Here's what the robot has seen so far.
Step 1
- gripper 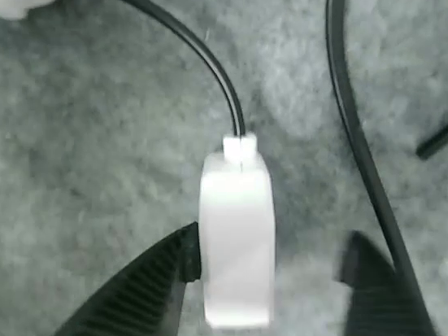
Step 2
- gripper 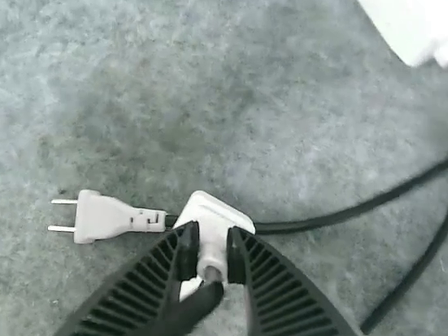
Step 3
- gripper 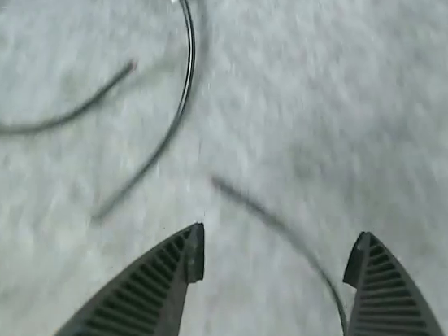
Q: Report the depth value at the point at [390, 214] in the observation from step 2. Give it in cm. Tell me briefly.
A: Roughly 16 cm.
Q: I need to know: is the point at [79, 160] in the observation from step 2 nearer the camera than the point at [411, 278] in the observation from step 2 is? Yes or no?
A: no
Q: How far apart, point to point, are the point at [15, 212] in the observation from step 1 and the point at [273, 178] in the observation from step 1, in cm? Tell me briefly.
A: That's roughly 9 cm.
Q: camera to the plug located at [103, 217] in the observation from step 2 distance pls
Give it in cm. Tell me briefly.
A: I'd say 16 cm.
